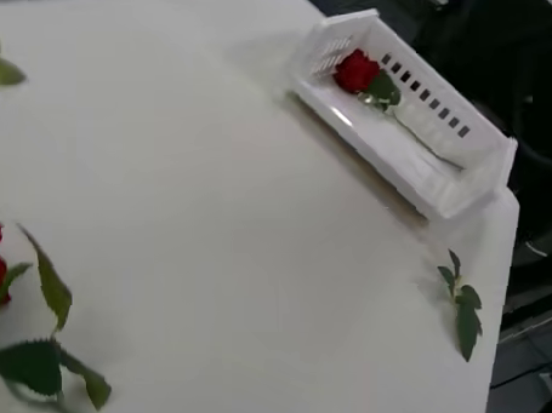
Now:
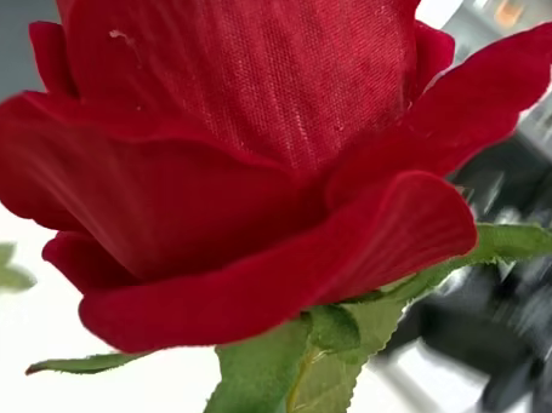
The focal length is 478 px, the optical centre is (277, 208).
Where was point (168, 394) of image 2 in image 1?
[167, 183]
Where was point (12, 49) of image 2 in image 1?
out of view
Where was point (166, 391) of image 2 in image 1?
[166, 181]
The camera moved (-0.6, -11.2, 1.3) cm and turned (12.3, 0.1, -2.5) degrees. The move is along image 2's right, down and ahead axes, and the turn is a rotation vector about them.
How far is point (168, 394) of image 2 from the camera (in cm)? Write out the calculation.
Match in image 1: (167, 183)
Lens distortion: small
Corrected for the turn = (167, 183) rotated by (-12.3, -0.1, 2.5) degrees = (164, 281)
Disparity in y = 281 - 394 = -113 px
Pixels from centre = 281 - 208 = 73 px
Depth = (focal length * move down - pixels from centre * move ahead) / disparity = (478 * (-11.2) - 73 * 1.3) / (-113) = (-5353.6 - 94.9) / (-113) = -5448.5 / (-113) = 48.2 cm
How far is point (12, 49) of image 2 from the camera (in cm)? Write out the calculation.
Match in image 1: out of view, so can't triangulate
Depth by eye: about 210.0 cm
